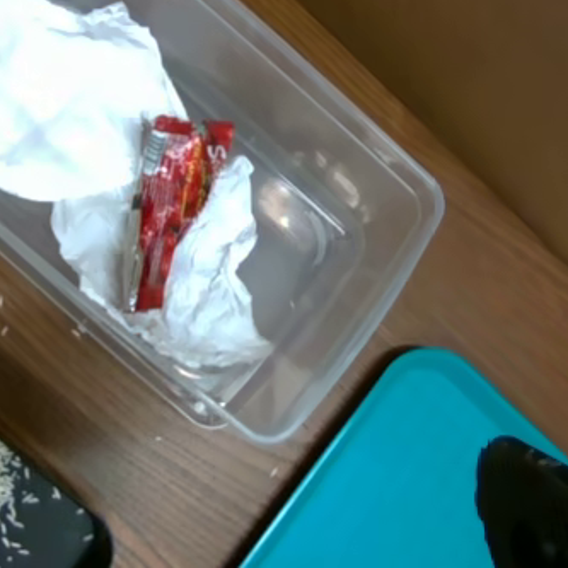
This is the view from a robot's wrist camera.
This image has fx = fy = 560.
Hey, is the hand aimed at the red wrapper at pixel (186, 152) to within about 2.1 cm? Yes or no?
no
